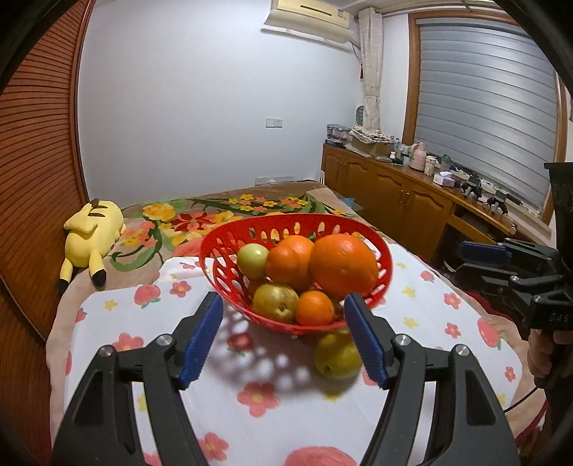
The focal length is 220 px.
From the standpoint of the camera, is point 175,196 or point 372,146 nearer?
point 372,146

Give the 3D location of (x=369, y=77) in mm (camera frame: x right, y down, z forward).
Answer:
(823, -1572, 1613)

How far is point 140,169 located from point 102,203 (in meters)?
1.05

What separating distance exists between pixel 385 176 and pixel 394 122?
0.71 metres

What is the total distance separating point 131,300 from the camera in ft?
0.91

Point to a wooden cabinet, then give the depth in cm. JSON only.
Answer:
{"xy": [394, 194], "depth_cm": 149.7}

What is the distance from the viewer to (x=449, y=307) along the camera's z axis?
306 mm

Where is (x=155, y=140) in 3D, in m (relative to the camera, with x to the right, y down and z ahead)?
(-1.115, -0.848, 1.529)

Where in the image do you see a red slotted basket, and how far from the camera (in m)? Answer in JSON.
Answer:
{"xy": [229, 264], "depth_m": 0.303}

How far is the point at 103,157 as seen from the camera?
135.4cm

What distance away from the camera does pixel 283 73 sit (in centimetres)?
164.4

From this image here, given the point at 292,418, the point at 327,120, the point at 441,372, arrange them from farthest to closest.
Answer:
the point at 327,120
the point at 292,418
the point at 441,372

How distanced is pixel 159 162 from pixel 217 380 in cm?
196.6

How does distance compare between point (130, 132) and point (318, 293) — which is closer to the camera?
point (318, 293)

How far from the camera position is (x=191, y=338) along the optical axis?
0.235 ft

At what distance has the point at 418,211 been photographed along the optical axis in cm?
131.2

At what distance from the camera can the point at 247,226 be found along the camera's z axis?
0.34 metres

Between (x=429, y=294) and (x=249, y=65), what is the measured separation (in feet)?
6.85

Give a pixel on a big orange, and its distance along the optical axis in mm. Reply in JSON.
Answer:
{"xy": [343, 264], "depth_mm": 234}

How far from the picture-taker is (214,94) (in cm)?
153.6

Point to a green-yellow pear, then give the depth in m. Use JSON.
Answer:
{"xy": [337, 355], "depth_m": 0.194}

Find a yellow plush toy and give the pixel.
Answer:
(92, 238)
